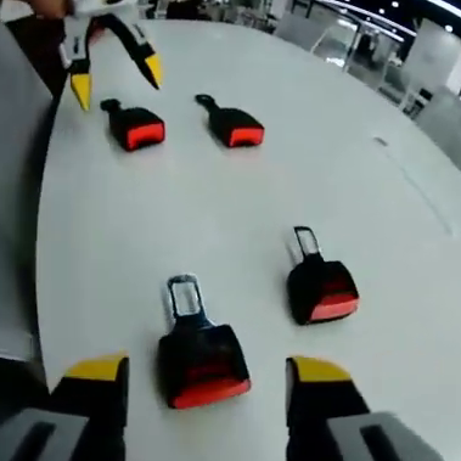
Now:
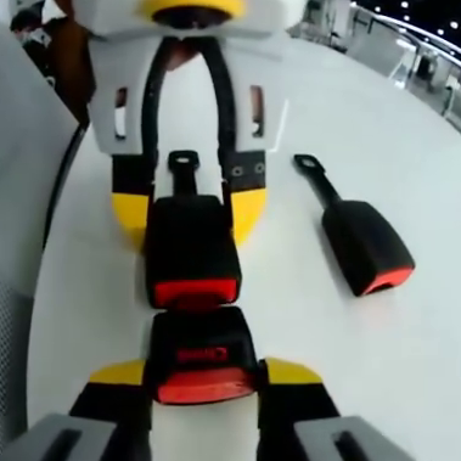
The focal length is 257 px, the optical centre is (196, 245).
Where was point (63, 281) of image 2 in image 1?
[63, 154]
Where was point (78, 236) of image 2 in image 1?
[69, 137]
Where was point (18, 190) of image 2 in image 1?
[26, 122]
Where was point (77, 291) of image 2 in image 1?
[72, 156]
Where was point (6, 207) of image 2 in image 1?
[21, 128]
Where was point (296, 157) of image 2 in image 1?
[197, 96]
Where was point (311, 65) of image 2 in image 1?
[230, 43]
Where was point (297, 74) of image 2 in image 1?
[214, 51]
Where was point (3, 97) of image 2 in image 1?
[13, 69]
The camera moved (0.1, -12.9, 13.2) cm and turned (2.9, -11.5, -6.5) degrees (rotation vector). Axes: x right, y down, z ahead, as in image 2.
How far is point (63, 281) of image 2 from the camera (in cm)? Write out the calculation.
Match in image 1: (63, 154)
Lens distortion: too large to triangulate
Estimated depth ≈ 15.3 cm
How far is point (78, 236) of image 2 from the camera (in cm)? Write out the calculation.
Match in image 1: (69, 137)
Lens distortion: too large to triangulate
Estimated depth ≈ 17.4 cm
